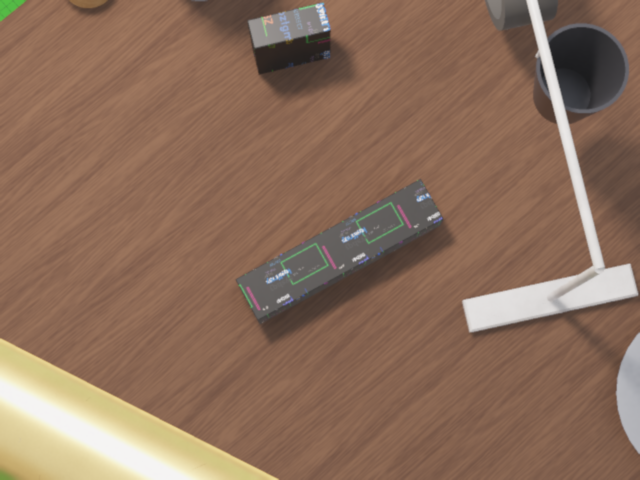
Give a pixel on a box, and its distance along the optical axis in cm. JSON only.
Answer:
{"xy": [290, 38], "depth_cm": 117.2}

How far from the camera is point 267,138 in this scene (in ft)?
4.091

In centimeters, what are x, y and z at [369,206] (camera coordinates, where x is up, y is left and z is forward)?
(3.1, -4.5, 119.6)

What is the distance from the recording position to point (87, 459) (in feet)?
1.858

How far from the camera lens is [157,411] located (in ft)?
3.966

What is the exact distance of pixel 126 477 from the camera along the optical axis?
22.03 inches

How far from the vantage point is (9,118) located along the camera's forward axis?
49.22 inches

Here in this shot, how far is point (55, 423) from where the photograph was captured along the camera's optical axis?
1.889 ft

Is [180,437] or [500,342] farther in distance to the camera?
[500,342]

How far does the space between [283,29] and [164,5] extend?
0.155 metres

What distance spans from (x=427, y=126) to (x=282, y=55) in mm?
155

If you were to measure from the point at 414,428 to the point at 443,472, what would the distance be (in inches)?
1.88

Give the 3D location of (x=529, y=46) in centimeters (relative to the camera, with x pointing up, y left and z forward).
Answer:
(18.6, -20.2, 126.0)

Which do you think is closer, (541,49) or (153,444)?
(153,444)

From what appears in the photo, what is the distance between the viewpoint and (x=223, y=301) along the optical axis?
4.016 ft

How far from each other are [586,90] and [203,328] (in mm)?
410

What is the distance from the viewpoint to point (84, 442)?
56.9cm
